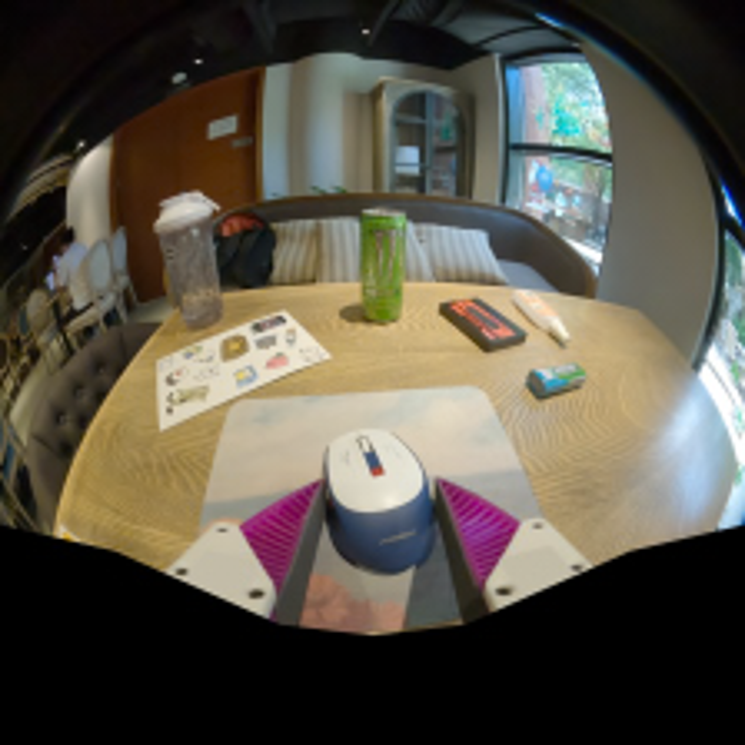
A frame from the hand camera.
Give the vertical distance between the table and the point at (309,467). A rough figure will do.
roughly 0 cm
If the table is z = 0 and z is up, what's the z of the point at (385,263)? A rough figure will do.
roughly 9 cm
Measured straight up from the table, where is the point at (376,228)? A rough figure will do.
roughly 14 cm
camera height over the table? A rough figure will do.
roughly 21 cm
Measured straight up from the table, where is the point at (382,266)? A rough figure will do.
roughly 9 cm
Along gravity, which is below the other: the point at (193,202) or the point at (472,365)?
the point at (472,365)
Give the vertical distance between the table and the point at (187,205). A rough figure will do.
roughly 21 cm
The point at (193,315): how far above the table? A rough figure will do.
roughly 3 cm
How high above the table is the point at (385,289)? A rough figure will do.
roughly 5 cm
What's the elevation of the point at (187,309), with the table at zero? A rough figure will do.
roughly 4 cm
